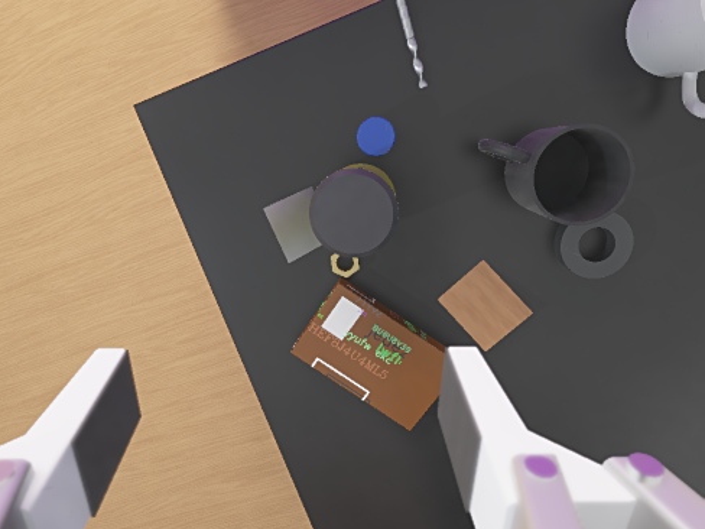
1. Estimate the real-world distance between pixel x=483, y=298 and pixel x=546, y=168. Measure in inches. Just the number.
5
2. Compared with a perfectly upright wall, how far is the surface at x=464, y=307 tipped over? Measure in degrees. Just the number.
79
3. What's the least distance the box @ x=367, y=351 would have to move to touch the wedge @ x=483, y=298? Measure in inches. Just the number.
1
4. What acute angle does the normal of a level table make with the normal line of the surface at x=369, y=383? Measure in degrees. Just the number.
0
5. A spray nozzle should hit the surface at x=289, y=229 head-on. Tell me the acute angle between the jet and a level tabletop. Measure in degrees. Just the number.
44
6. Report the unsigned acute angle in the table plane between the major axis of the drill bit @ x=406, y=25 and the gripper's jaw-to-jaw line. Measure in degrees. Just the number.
72
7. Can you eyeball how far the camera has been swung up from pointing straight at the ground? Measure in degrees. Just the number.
13
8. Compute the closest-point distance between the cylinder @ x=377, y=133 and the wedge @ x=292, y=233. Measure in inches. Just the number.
2
